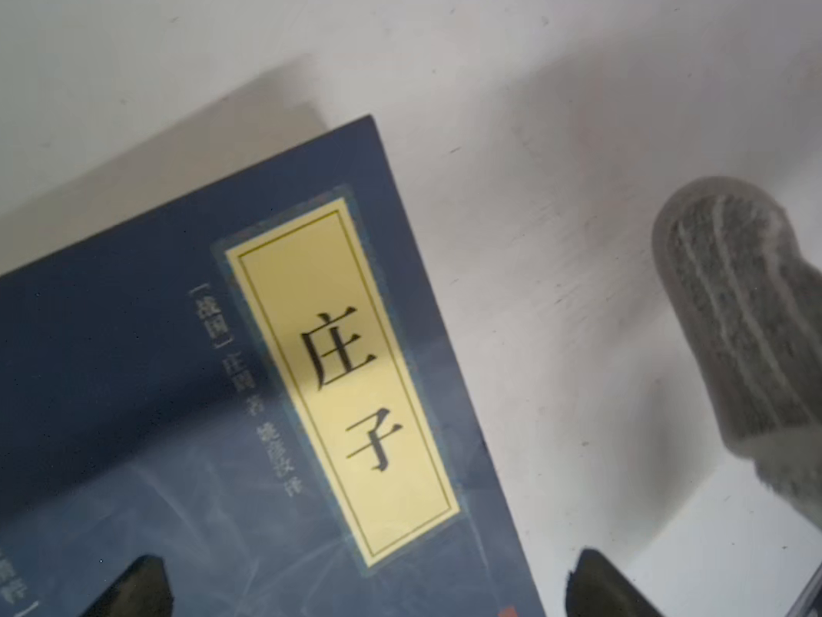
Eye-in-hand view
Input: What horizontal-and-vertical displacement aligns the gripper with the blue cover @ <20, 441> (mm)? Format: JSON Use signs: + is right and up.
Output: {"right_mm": -71, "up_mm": 16}
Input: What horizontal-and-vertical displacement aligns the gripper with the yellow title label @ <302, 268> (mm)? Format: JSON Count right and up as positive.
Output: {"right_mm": -17, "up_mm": 38}
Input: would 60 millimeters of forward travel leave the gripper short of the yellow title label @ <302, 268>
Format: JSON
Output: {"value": false}
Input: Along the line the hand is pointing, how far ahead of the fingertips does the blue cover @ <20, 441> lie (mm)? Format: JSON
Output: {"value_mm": 17}
